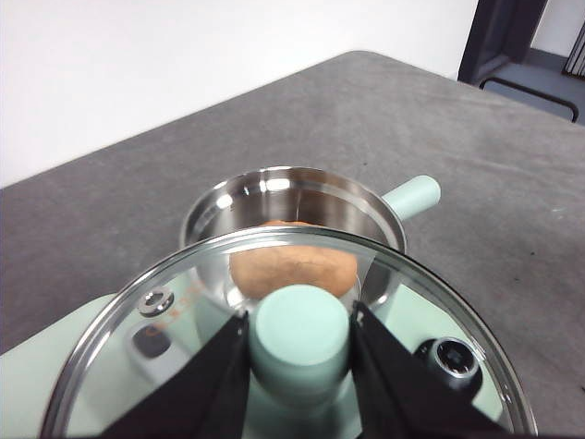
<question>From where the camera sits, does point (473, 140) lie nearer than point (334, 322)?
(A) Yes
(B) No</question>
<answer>B</answer>
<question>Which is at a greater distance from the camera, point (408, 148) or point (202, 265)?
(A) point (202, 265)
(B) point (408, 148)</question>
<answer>B</answer>
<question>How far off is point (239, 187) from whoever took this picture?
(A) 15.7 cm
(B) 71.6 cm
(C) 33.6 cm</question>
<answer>C</answer>
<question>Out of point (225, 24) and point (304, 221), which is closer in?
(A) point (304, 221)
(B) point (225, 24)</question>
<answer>A</answer>
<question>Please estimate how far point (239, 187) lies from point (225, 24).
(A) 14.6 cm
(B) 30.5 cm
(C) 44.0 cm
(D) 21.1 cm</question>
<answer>C</answer>
